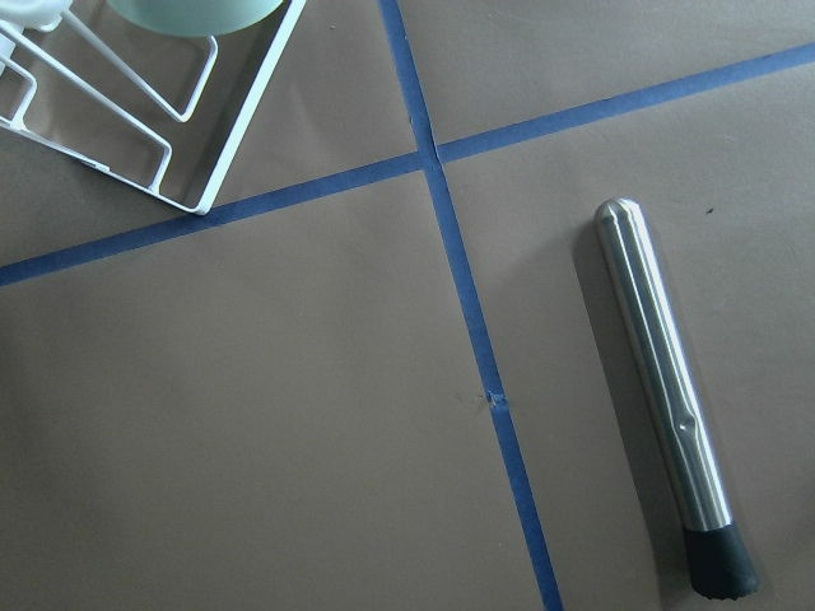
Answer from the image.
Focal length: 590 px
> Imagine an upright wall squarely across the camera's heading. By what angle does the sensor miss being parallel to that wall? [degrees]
89°
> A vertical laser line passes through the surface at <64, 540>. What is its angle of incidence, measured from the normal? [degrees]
0°
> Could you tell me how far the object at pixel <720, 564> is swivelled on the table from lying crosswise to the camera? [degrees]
73°
